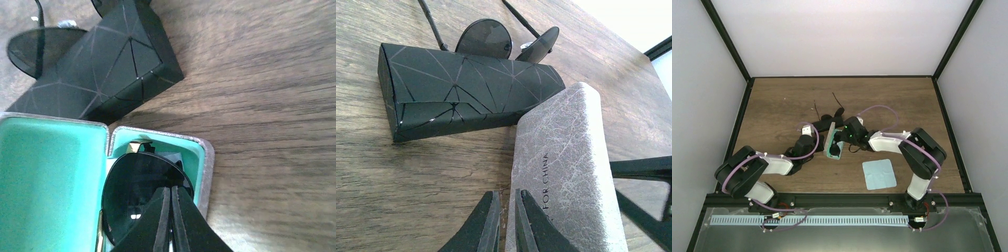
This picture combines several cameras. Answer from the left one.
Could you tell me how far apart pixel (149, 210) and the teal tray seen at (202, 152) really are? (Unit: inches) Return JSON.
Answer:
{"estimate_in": 1.8}
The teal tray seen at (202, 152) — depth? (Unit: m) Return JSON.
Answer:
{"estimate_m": 0.106}
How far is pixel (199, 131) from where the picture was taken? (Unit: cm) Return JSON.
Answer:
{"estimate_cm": 12.4}
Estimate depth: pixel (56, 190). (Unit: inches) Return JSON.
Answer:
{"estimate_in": 4.3}
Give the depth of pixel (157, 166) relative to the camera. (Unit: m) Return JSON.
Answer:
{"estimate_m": 0.112}
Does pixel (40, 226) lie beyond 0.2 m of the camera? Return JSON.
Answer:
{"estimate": false}
